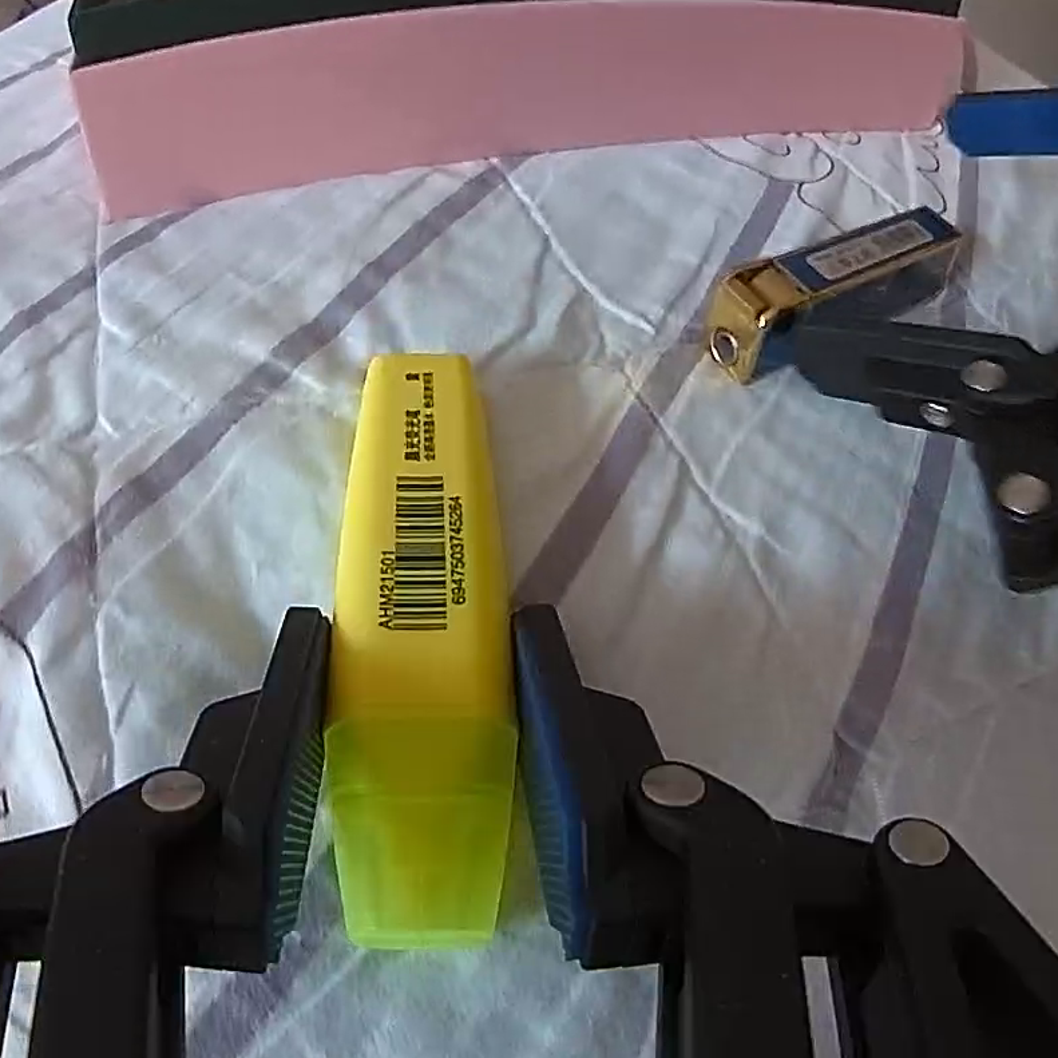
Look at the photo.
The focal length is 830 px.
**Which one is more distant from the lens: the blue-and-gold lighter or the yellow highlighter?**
blue-and-gold lighter

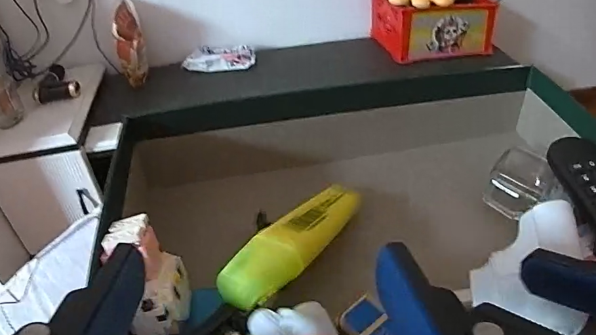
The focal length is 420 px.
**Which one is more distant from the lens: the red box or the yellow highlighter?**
red box

